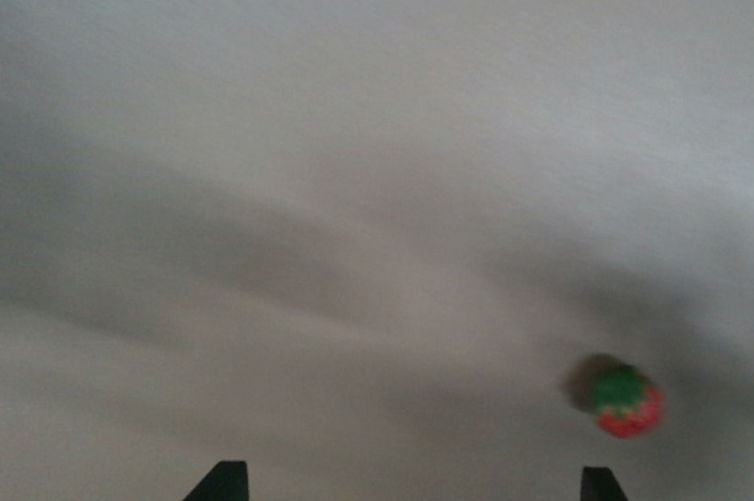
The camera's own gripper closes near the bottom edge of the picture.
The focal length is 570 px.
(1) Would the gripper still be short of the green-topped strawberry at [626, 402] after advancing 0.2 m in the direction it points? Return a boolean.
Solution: false
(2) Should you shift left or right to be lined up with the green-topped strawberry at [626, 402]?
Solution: Right.
